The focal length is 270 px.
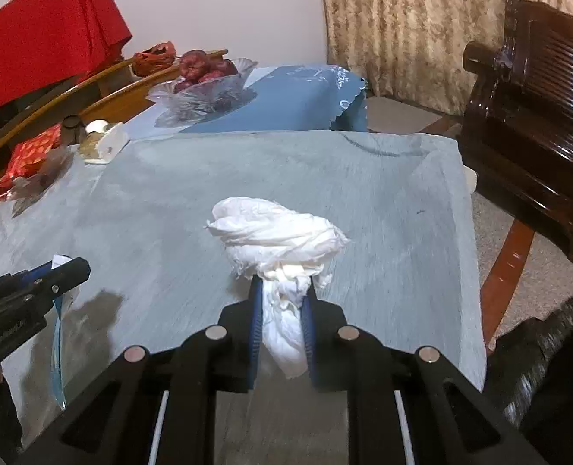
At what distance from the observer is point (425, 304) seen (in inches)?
6.19

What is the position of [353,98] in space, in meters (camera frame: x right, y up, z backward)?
(0.209, 0.409, -0.719)

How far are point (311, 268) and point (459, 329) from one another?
0.107 meters

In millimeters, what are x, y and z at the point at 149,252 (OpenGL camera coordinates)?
(-141, -22, -247)

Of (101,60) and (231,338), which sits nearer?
(231,338)

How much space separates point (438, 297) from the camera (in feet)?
0.505

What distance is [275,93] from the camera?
1.854ft

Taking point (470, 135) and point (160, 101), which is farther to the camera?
point (470, 135)

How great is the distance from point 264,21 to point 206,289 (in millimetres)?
2044

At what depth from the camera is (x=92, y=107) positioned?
858mm

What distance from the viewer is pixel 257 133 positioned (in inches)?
13.58

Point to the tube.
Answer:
(57,351)

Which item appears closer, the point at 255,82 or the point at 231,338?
the point at 231,338

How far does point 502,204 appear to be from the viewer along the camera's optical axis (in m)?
0.854

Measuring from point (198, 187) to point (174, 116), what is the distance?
38.9 centimetres

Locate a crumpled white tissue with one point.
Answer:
[276,230]

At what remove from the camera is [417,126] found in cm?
140.8

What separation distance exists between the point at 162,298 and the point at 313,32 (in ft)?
7.759

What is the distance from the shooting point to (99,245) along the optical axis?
26.8 centimetres
